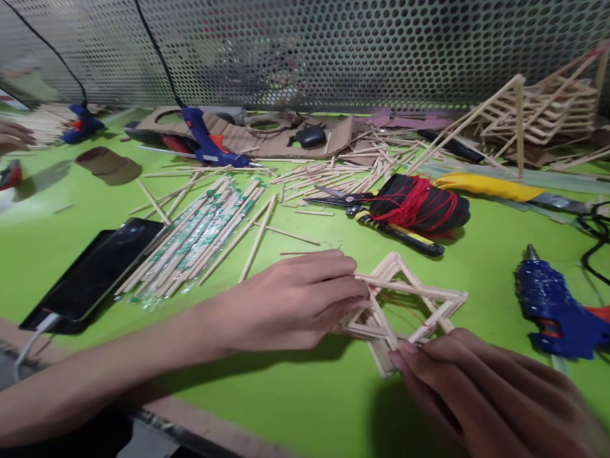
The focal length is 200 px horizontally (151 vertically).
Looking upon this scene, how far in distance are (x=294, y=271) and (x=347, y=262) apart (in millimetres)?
42

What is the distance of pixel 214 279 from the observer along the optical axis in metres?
0.252

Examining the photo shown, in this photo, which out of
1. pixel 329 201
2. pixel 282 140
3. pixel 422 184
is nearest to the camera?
pixel 422 184

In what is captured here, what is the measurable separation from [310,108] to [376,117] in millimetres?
139

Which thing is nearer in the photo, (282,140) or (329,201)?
(329,201)

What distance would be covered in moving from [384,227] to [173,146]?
410 millimetres

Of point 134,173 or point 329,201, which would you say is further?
point 134,173

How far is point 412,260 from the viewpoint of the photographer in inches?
8.81

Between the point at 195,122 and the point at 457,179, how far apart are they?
39.7 cm

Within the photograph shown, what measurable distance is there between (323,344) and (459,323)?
0.434ft

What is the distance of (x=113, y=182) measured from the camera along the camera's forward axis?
0.387 m

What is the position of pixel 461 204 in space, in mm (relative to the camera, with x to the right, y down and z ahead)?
(162, -34, 194)

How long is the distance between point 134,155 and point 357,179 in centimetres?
47.7

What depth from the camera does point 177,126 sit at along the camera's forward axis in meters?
0.349

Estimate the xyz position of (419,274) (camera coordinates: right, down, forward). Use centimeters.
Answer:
(12.9, 6.7, 21.5)

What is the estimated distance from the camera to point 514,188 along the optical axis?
227mm

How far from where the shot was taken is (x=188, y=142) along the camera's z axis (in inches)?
14.31

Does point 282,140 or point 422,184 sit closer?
point 422,184

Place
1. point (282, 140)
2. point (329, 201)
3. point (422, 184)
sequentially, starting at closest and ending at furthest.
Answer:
1. point (422, 184)
2. point (329, 201)
3. point (282, 140)

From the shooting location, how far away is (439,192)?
192 mm

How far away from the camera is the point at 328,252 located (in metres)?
0.162

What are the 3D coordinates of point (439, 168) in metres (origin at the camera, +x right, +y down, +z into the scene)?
(0.205, -0.121, 0.286)

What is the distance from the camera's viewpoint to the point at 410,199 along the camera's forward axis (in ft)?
0.614
